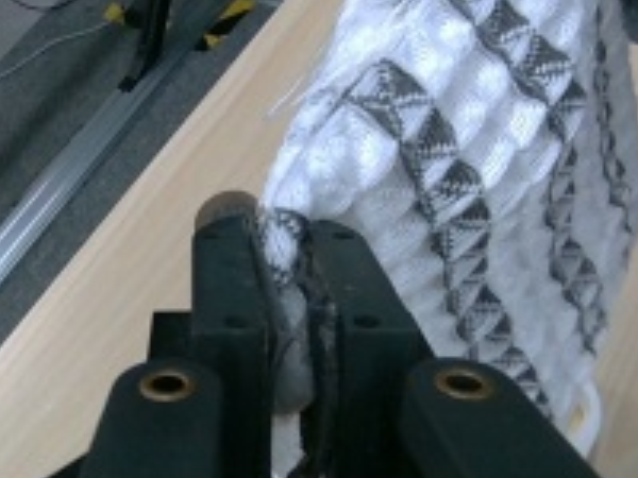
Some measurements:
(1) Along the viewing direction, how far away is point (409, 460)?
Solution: Approximately 75mm
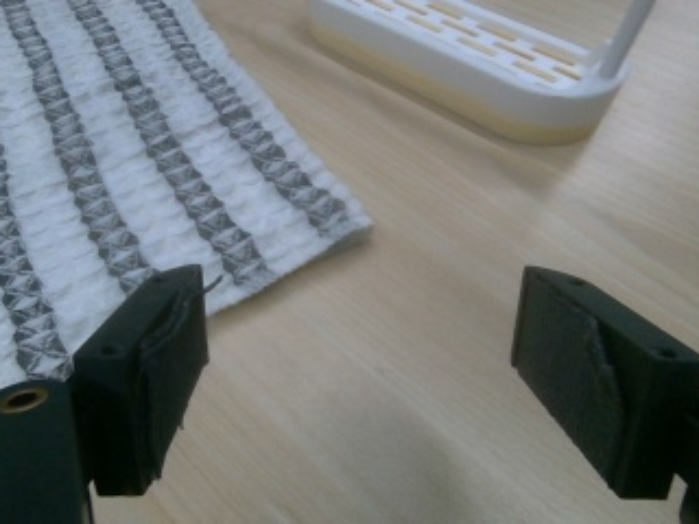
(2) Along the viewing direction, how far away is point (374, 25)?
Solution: Approximately 228mm
